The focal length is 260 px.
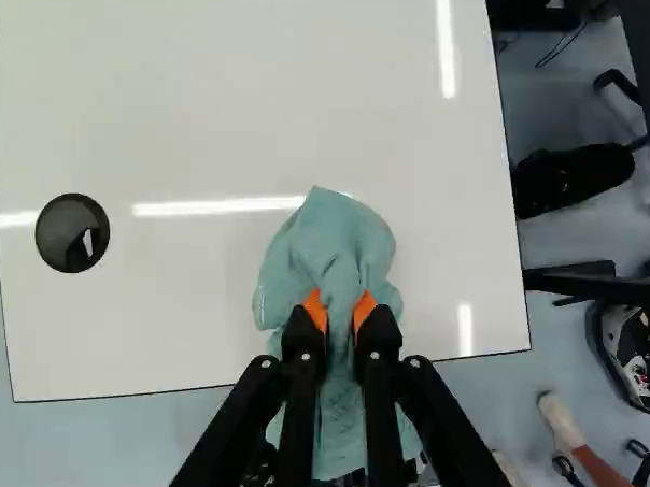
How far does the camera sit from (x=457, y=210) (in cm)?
28.7

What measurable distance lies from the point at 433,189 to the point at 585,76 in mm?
1484

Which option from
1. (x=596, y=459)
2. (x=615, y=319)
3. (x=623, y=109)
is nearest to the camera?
(x=596, y=459)

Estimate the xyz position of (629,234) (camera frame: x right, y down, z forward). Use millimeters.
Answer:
(1352, -40, 1045)

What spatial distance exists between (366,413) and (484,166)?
29.8 cm

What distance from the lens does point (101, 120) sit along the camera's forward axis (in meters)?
0.306

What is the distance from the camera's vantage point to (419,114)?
0.295m

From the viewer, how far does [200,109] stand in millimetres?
303

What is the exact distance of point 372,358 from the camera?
0.119m

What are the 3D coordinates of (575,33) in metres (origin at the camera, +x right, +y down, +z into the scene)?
(1.136, -0.958, 1.097)

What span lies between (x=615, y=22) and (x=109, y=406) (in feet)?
9.211

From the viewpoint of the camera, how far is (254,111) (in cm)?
30.1

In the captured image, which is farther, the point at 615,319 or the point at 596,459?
the point at 615,319

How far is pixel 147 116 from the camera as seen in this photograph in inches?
11.98

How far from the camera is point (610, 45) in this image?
1084 mm

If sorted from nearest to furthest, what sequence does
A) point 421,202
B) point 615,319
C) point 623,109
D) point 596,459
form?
point 421,202, point 596,459, point 615,319, point 623,109

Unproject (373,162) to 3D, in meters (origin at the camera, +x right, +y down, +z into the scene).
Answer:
(0.056, -0.091, 0.293)

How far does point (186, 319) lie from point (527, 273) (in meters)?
1.170

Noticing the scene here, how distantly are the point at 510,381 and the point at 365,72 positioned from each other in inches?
50.85

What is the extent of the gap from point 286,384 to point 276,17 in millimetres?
379

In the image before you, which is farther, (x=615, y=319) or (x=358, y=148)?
(x=615, y=319)

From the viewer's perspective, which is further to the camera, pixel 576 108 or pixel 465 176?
pixel 576 108

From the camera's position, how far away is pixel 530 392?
39.89 inches
